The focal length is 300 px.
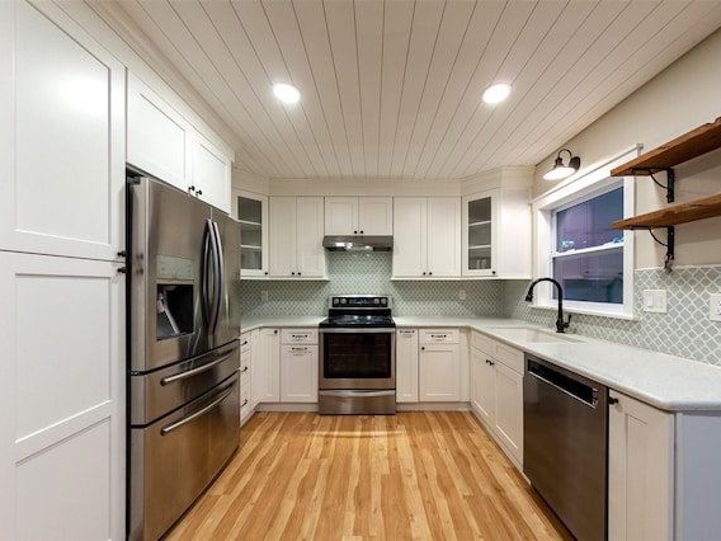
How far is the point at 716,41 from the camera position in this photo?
1.29m

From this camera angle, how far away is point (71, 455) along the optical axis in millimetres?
1161

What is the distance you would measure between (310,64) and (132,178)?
1051 mm

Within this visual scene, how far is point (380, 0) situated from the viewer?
1.23m

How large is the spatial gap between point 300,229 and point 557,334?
2.71 m

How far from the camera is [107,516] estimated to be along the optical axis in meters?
1.31

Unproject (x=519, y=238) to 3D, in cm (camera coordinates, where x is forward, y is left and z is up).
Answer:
(305, -167, 34)

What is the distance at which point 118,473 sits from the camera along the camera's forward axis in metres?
1.37

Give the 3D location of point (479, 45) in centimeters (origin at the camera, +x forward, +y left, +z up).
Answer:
(143, -58, 110)

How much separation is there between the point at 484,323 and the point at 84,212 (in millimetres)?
3059

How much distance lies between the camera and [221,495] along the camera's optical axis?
1888mm

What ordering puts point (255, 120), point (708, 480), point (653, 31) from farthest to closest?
point (255, 120) → point (653, 31) → point (708, 480)

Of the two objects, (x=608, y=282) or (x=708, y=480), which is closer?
(x=708, y=480)

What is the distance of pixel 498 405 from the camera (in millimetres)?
2313

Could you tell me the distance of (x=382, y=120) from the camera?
2.14m

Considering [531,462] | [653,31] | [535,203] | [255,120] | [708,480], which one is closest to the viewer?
[708,480]

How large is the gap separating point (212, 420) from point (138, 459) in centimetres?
54

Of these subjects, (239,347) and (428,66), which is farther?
(239,347)

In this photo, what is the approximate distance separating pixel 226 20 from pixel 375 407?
3.04m

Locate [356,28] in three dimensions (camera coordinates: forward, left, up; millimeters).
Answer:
(1371, 15, 1102)

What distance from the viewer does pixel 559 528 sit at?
5.09ft

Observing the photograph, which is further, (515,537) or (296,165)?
(296,165)

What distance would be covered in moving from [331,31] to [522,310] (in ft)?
9.83
